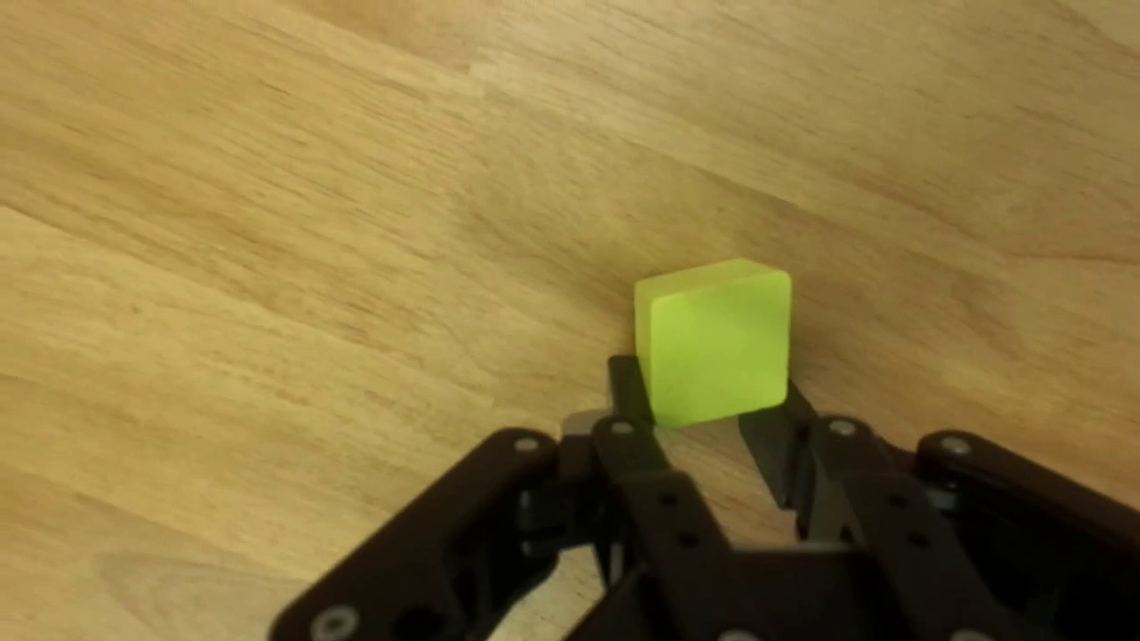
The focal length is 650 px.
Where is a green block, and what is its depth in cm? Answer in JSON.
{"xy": [710, 310], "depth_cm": 14.1}
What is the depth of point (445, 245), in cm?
17.3
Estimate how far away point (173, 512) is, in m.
0.20
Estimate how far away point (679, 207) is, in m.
0.17
